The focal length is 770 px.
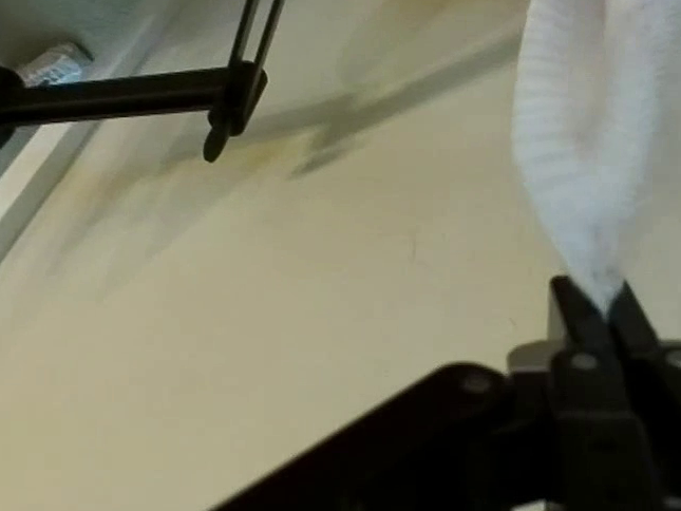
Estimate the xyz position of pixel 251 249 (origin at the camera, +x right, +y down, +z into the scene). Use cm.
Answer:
(-5.6, -0.4, 52.0)

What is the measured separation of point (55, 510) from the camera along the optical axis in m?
0.46

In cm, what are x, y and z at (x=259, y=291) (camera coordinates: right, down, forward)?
(-4.8, 2.2, 48.5)

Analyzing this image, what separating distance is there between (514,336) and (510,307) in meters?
0.02

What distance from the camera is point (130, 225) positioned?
2.097 ft

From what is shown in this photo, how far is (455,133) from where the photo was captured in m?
0.48

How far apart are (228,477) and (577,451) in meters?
0.32

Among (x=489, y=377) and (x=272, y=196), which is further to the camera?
(x=272, y=196)

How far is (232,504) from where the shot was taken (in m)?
0.10

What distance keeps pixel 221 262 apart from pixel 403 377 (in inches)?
7.86

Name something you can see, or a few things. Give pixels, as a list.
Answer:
- towel (577, 173)

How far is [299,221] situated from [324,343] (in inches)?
4.60

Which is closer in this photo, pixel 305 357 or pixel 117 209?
pixel 305 357

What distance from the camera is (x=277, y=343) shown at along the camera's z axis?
0.44 metres

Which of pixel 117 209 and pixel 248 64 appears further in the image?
pixel 117 209

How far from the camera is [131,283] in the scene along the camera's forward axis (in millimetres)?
578

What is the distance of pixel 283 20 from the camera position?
729 millimetres

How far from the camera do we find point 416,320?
1.286 ft
